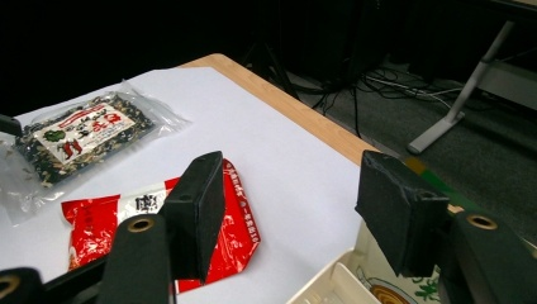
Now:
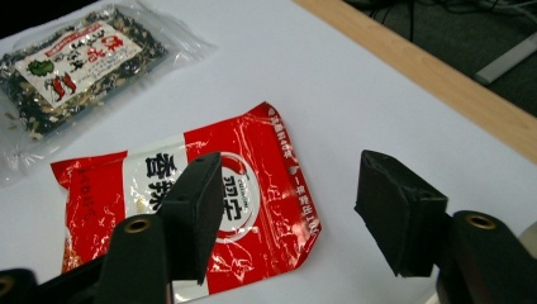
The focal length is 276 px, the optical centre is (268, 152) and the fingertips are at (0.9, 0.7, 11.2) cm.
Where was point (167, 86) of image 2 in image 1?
[153, 150]
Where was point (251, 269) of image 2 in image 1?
[210, 273]
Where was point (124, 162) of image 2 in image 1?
[118, 201]
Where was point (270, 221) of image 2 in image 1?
[225, 239]
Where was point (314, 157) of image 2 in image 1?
[259, 197]
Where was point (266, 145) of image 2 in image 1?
[224, 188]
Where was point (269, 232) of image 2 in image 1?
[224, 247]
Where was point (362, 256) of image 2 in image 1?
[291, 261]
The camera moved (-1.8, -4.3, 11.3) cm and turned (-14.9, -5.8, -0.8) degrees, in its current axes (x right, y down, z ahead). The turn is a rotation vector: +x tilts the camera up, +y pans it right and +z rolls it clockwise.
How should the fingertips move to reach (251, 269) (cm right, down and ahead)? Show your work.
In image 1: (210, 273)
Lens distortion: small
With the camera's turn undone = (210, 273) rotated by (14.9, 5.8, 0.8) degrees = (241, 193)
Shift in y = 193 − 269 = -76 px
Pixels from centre = 193 − 152 = 41 px
Depth = (focal length × move down − pixels from centre × move ahead) / shift = (276 × (-4.3) − 41 × 11.3) / (-76) = (-1186.8 − 463.3) / (-76) = -1650.1 / (-76) = 21.7 cm
Right of the camera = (x − centre x) × depth / focal length = (251 − 268) × 21.7 / 276 = -1.3 cm
Down from the camera = (y − centre y) × depth / focal length = (269 − 152) × 21.7 / 276 = 9.2 cm
Offset = (right, down, depth) − fingertips = (-1.3, 9.2, 21.7) − (0.9, 0.7, 11.2) = (-2.2, 8.5, 10.5) cm
Between the fingers? no
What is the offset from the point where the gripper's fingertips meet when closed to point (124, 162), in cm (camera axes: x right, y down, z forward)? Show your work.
In image 1: (118, 201)
Lens distortion: small
With the camera's turn undone = (118, 201) rotated by (14.9, 5.8, 0.8) degrees = (154, 126)
Shift in y = 126 − 162 = -36 px
Pixels from centre = 126 − 152 = -26 px
Depth = (focal length × move down − pixels from centre × move ahead) / shift = (276 × (-4.3) − (-26) × 11.3) / (-36) = (-1186.8 − (-293.8)) / (-36) = -893 / (-36) = 24.8 cm
Right of the camera = (x − centre x) × depth / focal length = (124 − 268) × 24.8 / 276 = -12.9 cm
Down from the camera = (y − centre y) × depth / focal length = (162 − 152) × 24.8 / 276 = 0.9 cm
Offset = (right, down, depth) − fingertips = (-12.9, 0.9, 24.8) − (0.9, 0.7, 11.2) = (-13.8, 0.2, 13.6) cm
Between the fingers? no
